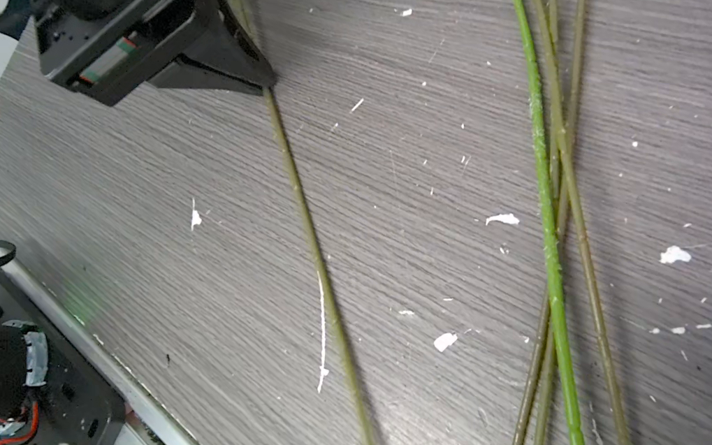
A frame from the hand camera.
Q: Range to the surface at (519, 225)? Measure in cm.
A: 21.1 cm.
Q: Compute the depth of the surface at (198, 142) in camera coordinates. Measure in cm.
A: 35.3 cm.
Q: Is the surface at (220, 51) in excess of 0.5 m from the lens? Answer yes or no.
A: No.
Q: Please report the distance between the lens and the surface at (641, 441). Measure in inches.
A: 6.2 in.
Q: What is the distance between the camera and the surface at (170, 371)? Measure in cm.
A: 31.0 cm.
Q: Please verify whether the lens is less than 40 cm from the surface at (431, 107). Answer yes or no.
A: Yes.
